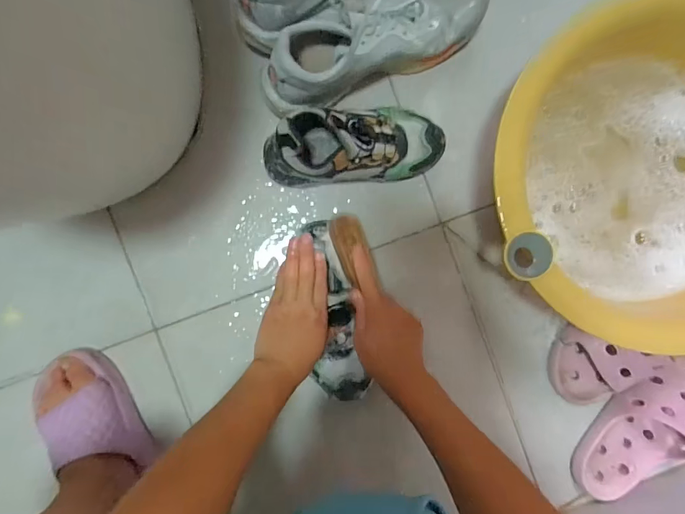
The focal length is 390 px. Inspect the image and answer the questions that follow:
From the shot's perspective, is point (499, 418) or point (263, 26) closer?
point (263, 26)

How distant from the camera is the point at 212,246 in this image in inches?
19.93

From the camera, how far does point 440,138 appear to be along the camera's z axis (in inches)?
18.85

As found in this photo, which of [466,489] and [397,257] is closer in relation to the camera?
[466,489]

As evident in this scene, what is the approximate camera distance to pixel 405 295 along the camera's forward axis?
1.760 feet

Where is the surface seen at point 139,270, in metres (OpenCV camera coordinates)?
(-0.262, 0.017, 0.508)

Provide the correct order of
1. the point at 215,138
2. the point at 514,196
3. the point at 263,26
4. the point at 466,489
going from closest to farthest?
the point at 466,489 → the point at 514,196 → the point at 263,26 → the point at 215,138

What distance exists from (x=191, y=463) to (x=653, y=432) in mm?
579

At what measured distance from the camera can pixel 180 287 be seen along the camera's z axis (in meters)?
0.51

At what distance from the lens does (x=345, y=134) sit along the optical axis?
16.07 inches

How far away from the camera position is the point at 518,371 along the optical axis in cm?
52.5

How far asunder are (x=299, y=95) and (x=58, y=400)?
1.468 ft

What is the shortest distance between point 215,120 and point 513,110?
1.158 ft

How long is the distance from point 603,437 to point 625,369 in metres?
0.10

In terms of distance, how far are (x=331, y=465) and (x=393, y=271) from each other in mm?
265

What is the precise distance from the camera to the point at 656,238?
468mm

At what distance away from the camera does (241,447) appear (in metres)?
0.31

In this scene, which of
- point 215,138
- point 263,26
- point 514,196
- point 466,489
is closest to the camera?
point 466,489

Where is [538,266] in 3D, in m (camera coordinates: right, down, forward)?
(0.195, 0.010, 0.390)

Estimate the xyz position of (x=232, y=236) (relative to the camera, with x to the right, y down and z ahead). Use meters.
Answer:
(-0.141, -0.027, 0.505)

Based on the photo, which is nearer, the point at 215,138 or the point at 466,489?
the point at 466,489

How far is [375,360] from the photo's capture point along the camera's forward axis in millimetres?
418

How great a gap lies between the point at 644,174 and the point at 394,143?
300mm
